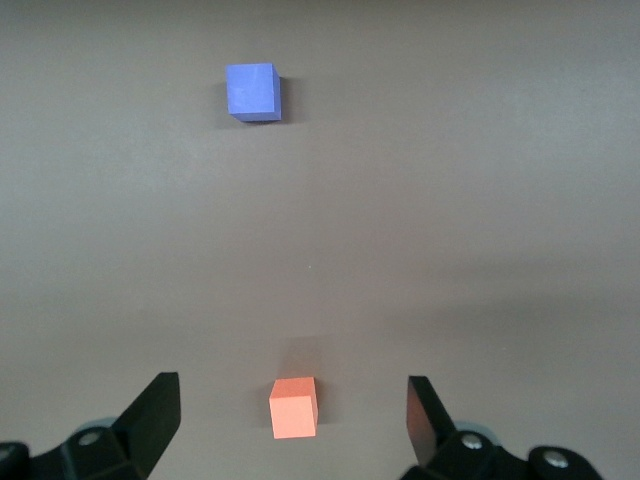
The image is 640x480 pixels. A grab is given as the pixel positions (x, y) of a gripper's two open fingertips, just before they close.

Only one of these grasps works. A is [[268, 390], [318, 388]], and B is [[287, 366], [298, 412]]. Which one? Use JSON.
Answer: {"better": "A", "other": "finger_hits_object"}

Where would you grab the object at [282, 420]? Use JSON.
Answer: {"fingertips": [[268, 407], [321, 404]]}

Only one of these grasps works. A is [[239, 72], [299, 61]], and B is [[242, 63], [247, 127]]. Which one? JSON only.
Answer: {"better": "B", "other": "finger_hits_object"}

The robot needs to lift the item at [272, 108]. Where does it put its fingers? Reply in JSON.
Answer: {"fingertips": [[225, 96], [285, 93]]}

